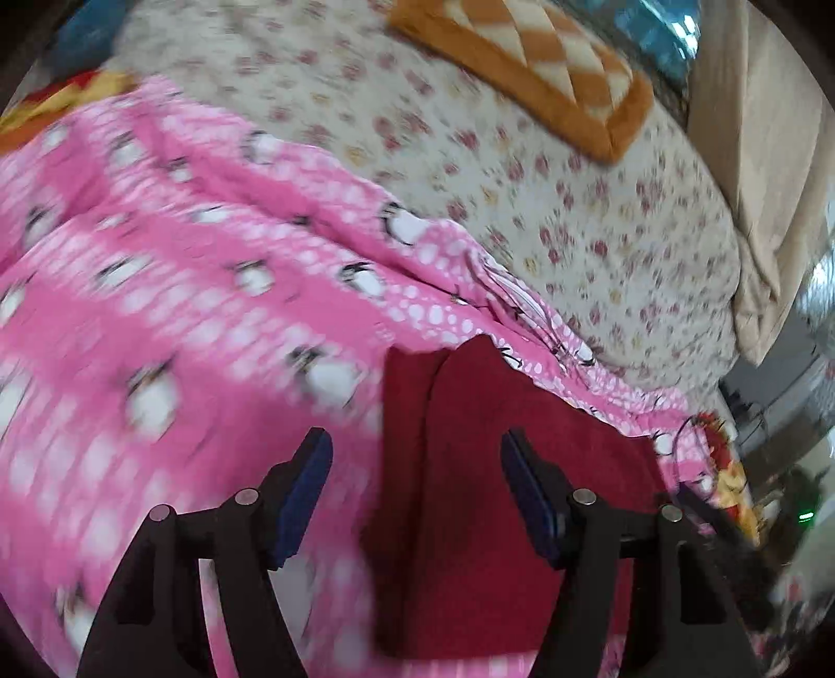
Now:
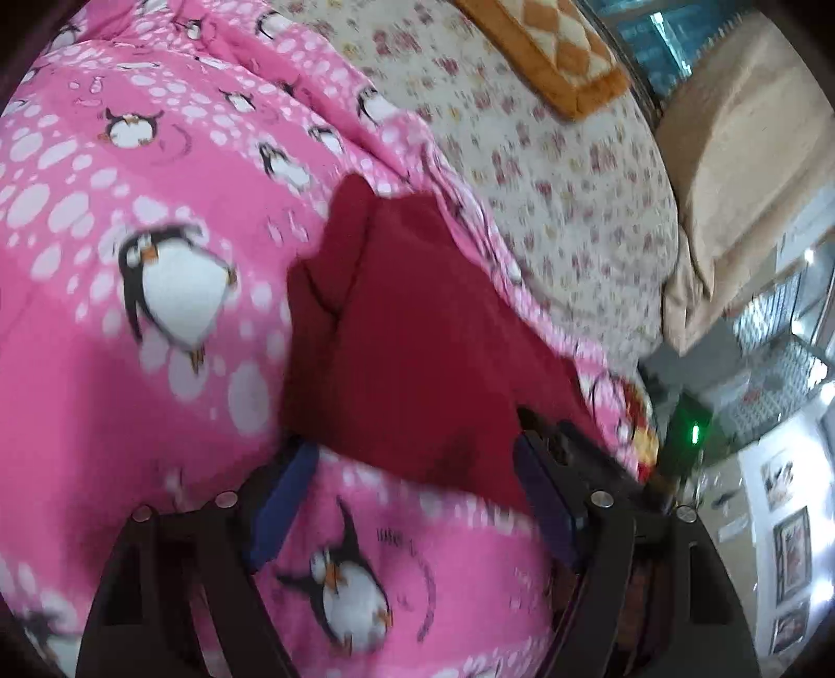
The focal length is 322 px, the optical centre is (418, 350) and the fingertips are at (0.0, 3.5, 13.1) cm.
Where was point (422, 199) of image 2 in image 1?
[478, 343]
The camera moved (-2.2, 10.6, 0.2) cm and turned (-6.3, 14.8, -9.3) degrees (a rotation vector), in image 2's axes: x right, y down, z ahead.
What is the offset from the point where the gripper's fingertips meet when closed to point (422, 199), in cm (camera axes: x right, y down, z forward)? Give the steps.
Match in image 1: (478, 343)
Lens distortion: too large to triangulate
Estimated depth ≈ 26.2 cm
Right of the camera ≈ 0.4 cm
Down from the camera ≈ -13.3 cm
From the fingertips = (right, down, depth) - fingertips = (0.4, -13.3, 26.2) - (0.0, 3.5, 13.1) = (0.4, -16.8, 13.1) cm
Between the fingers? no
